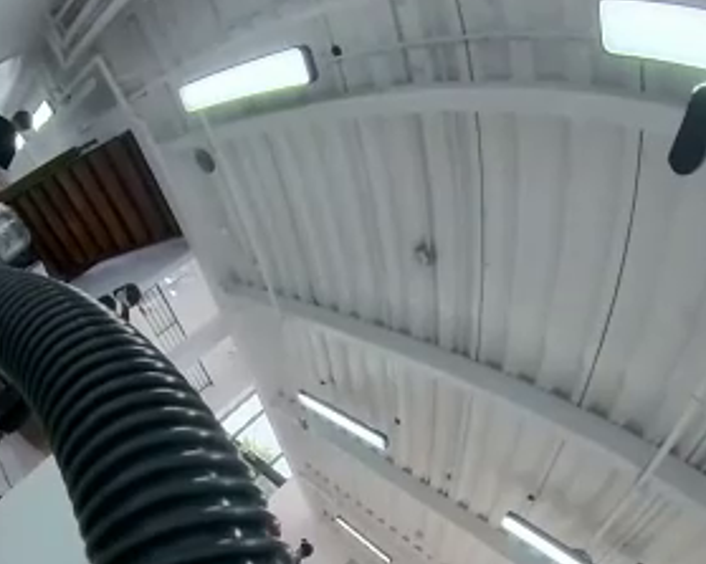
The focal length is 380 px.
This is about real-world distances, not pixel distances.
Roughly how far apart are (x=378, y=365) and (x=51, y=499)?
2.852 meters

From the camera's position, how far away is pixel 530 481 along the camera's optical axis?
9.313 ft

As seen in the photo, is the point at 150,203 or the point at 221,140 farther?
the point at 150,203

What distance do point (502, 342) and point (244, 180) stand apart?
2.341 meters

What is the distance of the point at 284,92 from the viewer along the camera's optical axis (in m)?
2.541

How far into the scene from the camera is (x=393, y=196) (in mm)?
2543

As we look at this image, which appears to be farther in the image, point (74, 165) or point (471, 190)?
point (74, 165)

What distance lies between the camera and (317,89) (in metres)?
2.408

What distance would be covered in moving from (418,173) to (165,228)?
10.170 feet

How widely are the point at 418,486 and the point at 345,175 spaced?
10.446 feet

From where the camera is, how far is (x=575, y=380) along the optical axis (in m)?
2.277

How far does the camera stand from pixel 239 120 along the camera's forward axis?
8.868ft

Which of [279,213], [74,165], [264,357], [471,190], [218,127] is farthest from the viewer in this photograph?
[264,357]

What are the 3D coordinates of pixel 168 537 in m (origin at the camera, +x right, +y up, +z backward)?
(-0.033, -0.048, -0.055)

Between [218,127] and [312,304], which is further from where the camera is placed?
[312,304]

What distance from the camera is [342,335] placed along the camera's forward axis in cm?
325.2

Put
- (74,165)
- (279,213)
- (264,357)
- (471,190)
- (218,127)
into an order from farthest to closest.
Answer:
(264,357), (74,165), (279,213), (218,127), (471,190)

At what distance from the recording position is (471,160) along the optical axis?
2.112 m

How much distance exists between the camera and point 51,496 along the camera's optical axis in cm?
114.3

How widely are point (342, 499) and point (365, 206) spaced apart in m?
4.622

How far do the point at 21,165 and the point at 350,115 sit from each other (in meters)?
6.646

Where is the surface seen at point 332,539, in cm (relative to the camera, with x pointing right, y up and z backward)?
(-9.7, -409.6, -535.5)

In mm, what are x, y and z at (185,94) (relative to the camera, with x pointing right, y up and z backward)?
(-1021, 1345, -2531)
